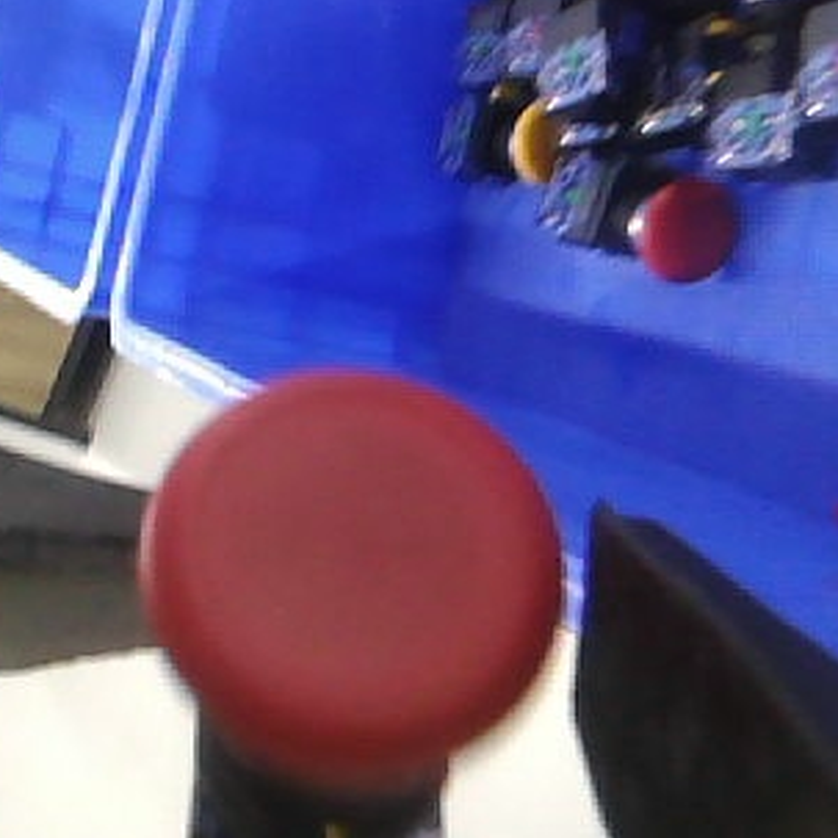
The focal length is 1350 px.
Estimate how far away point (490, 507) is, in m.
0.11
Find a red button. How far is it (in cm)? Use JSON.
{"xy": [349, 557], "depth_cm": 11.0}
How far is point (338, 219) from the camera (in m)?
0.63
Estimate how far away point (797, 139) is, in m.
0.44
